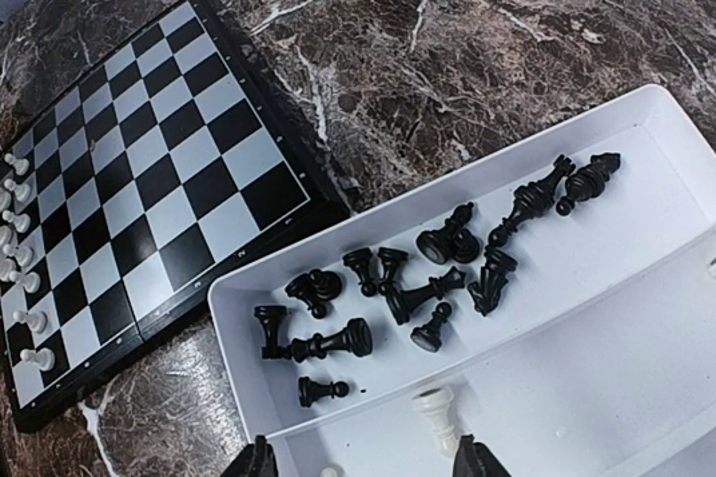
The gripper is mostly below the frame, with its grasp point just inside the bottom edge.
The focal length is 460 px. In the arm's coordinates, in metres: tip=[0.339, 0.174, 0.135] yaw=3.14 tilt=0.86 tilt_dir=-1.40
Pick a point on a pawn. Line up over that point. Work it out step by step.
Pawn: at (311, 392)
Spot straight below the gripper: (416, 437)
Gap right in the picture ~ -0.050 m
Gap up in the picture ~ 0.023 m
Picture right, in the arm's axes = (cos(yaw), sin(yaw)) = (cos(3.14), sin(3.14)) = (-1.000, 0.002)
Picture up, in the arm's axes = (-sin(yaw), cos(yaw)) = (-0.002, -1.000)
Move = gap right * picture right + gap up * picture up = -0.050 * (-1.000, 0.002) + 0.023 * (-0.002, -1.000) = (0.050, -0.023) m
Goal = tip + move = (0.339, 0.174) + (0.050, -0.023) = (0.389, 0.151) m
Distance to move = sqrt(0.050**2 + (-0.023)**2) = 0.055 m
Lined up already (within 0.02 m)? 0.055 >= 0.02, so no
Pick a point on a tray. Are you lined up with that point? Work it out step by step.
Tray: at (635, 398)
Spot straight below the gripper: (416, 437)
Gap right in the picture ~ 0.108 m
Gap up in the picture ~ 0.008 m
Picture right, in the arm's axes = (cos(yaw), sin(yaw)) = (cos(3.14), sin(3.14)) = (-1.000, 0.002)
Picture up, in the arm's axes = (-sin(yaw), cos(yaw)) = (-0.002, -1.000)
Move = gap right * picture right + gap up * picture up = 0.108 * (-1.000, 0.002) + 0.008 * (-0.002, -1.000) = (-0.108, -0.008) m
Goal = tip + move = (0.339, 0.174) + (-0.108, -0.008) = (0.231, 0.166) m
Distance to move = sqrt((-0.108)**2 + (-0.008)**2) = 0.108 m
Lined up (within 0.02 m)? 0.108 >= 0.02, so no
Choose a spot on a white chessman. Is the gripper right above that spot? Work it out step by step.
White chessman: at (42, 358)
Spot straight below the gripper: (416, 437)
Gap right in the picture ~ -0.241 m
Gap up in the picture ~ 0.031 m
Picture right, in the arm's axes = (cos(yaw), sin(yaw)) = (cos(3.14), sin(3.14)) = (-1.000, 0.002)
Picture up, in the arm's axes = (-sin(yaw), cos(yaw)) = (-0.002, -1.000)
Move = gap right * picture right + gap up * picture up = -0.241 * (-1.000, 0.002) + 0.031 * (-0.002, -1.000) = (0.241, -0.031) m
Goal = tip + move = (0.339, 0.174) + (0.241, -0.031) = (0.580, 0.143) m
Distance to move = sqrt(0.241**2 + (-0.031)**2) = 0.243 m
Lined up (within 0.02 m)? 0.243 >= 0.02, so no
